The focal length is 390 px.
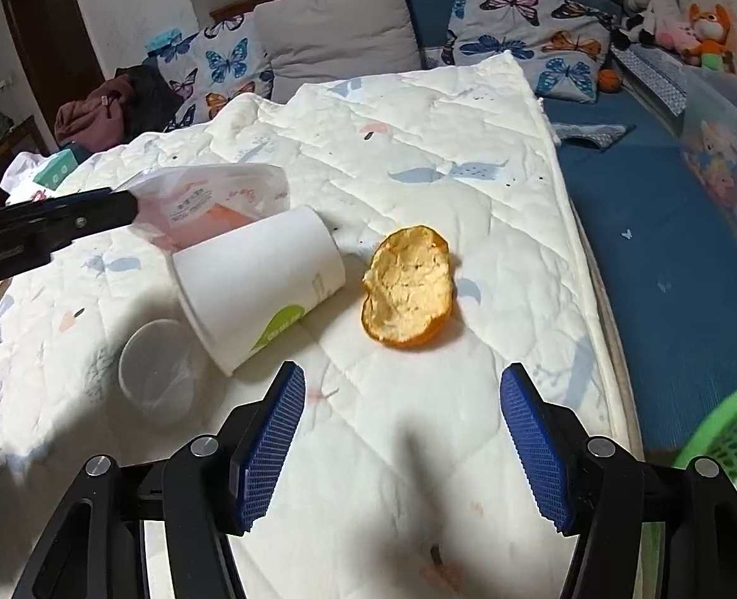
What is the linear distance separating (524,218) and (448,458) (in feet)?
0.54

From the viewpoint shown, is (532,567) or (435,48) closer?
(532,567)

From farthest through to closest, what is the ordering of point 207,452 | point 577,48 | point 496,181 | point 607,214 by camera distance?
point 577,48 → point 607,214 → point 496,181 → point 207,452

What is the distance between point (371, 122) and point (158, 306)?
0.27 m

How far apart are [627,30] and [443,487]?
1526 mm

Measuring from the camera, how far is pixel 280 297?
190 millimetres

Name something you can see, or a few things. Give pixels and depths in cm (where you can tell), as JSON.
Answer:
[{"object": "white quilt", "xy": [431, 148], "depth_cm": 31.6}, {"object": "orange peel", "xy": [409, 296], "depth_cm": 20.1}, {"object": "clear plastic lid", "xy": [157, 369]}, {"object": "white paper cup", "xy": [258, 287], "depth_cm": 18.4}]

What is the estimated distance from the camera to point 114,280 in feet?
0.96

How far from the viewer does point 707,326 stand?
444 mm

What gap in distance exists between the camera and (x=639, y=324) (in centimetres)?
48.8

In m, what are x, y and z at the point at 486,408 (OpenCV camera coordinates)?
(0.053, 0.051, 0.168)

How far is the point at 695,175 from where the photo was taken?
2.094 ft

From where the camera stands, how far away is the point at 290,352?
8.33 inches

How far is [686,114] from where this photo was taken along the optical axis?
617 millimetres

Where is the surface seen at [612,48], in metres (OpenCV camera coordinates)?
(0.864, -0.895, 0.970)

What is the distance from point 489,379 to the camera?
0.18m

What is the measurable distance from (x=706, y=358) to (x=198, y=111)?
1781mm

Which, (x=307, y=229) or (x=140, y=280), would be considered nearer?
(x=307, y=229)
